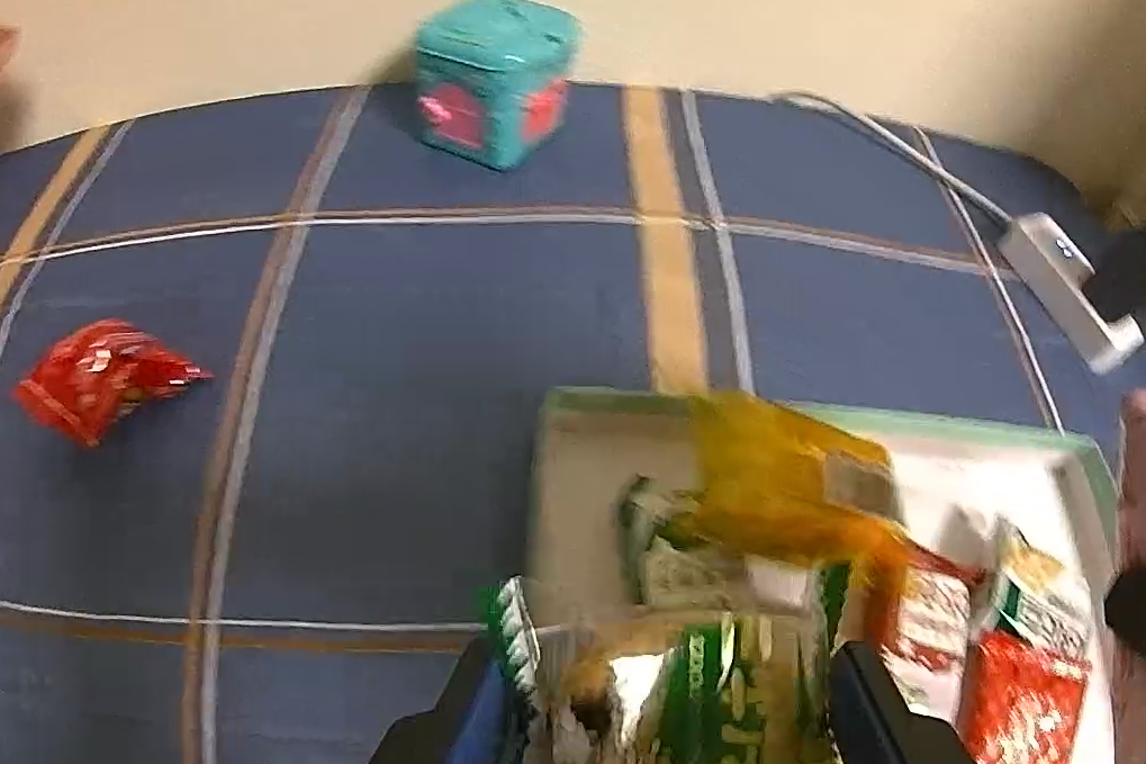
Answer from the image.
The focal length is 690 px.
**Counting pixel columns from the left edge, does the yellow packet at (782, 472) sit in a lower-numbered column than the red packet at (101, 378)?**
no

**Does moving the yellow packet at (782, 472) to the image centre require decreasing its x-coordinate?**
yes

